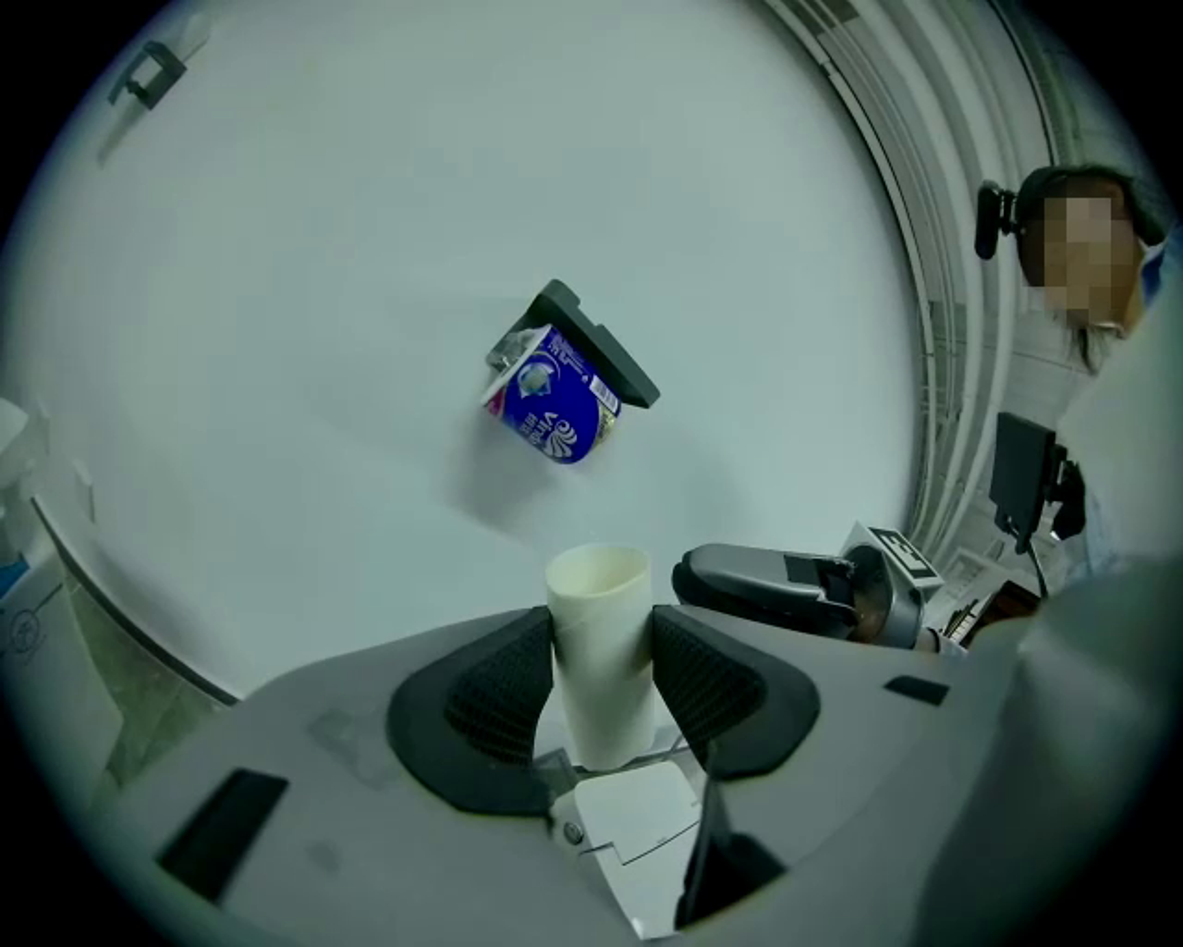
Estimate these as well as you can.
Input: distance from camera to the blue wrapper, in centimetres? Format: JSON
Output: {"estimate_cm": 22.2}
Input: How wide does the hand have to open to take the blue wrapper, in centimetres? Format: JSON
Output: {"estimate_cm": 10.0}
